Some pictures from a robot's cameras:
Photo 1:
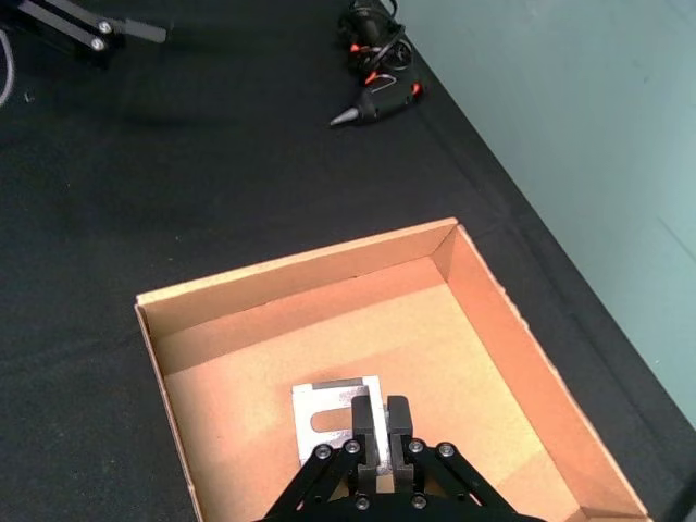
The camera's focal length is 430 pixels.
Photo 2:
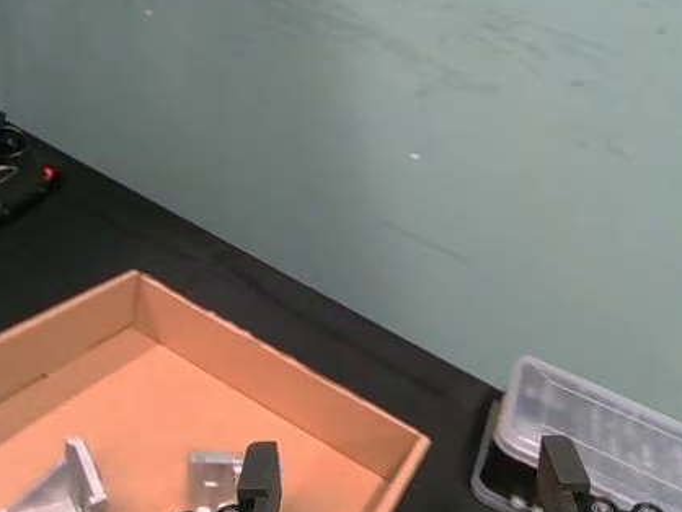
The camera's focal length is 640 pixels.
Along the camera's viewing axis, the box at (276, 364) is 36 centimeters out.
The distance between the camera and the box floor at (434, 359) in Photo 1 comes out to 27 centimeters.
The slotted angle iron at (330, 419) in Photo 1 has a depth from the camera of 23 centimeters.
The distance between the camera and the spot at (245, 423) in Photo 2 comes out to 36 centimeters.
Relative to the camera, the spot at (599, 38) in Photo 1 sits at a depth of 56 centimeters.
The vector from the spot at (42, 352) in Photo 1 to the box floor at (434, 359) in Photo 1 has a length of 22 centimeters.
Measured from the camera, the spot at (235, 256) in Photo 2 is 50 centimeters away.
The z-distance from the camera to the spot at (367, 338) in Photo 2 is 46 centimeters.
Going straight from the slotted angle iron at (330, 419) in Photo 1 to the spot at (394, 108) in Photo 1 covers 27 centimeters.
